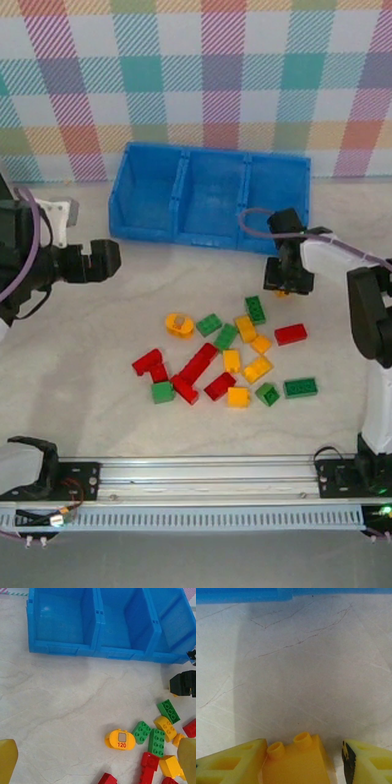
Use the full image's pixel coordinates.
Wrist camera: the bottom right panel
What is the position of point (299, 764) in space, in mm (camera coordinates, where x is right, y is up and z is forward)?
(2, -36, 73)

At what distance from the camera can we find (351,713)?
0.284 feet

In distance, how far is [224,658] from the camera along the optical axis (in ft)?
0.290

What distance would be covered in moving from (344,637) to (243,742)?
0.271ft

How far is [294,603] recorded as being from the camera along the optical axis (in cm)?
7.9

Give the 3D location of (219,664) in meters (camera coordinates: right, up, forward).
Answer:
(-0.041, 0.012, 0.089)

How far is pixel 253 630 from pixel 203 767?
6.5 cm

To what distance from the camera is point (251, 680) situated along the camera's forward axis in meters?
0.089

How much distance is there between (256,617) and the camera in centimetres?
8.3

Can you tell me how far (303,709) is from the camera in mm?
89

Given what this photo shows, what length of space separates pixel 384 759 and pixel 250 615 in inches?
3.65

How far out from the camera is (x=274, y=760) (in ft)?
0.256

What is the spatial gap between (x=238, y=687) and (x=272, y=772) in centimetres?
4.8

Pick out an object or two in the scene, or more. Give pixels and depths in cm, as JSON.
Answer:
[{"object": "yellow-orange brick", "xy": [295, 761], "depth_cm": 7.4}]

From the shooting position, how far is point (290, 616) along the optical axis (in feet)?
0.265
